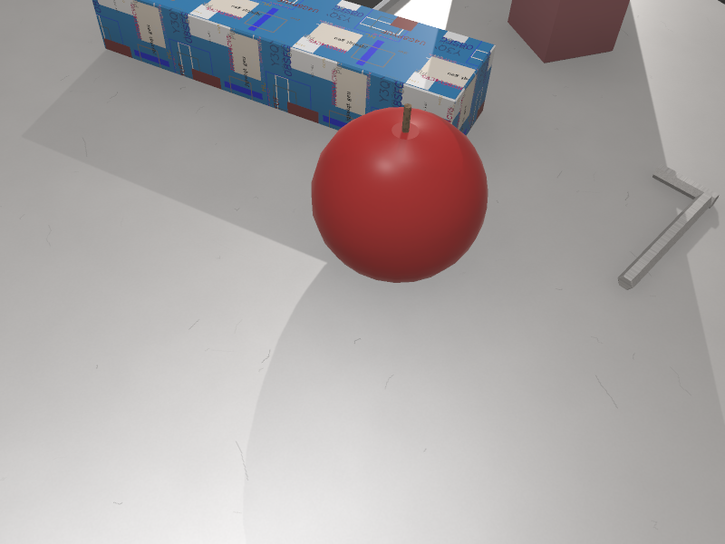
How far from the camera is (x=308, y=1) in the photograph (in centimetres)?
33.6

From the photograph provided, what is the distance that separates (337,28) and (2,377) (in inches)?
7.94

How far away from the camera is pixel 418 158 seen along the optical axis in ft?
0.760

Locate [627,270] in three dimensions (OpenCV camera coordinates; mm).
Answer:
(103, -1, 273)

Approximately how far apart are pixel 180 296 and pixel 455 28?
0.229 metres

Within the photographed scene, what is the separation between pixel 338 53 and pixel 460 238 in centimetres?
11.6

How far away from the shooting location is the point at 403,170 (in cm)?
23.0

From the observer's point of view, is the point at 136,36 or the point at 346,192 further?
the point at 136,36

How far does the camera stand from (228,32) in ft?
1.052

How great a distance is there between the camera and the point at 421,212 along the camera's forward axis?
23.0 cm

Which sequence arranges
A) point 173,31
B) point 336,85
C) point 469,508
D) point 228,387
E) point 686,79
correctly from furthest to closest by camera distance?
point 686,79, point 173,31, point 336,85, point 228,387, point 469,508

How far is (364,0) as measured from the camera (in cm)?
39.5

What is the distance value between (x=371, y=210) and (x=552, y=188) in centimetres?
11.5

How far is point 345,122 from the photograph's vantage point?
32.5 cm

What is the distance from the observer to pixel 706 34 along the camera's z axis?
1.311 feet

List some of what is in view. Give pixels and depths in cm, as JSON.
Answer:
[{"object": "box", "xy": [306, 55], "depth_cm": 30.9}]

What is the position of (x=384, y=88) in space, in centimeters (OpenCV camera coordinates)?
(0.9, -7.9, 30.1)

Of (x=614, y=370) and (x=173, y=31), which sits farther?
(x=173, y=31)
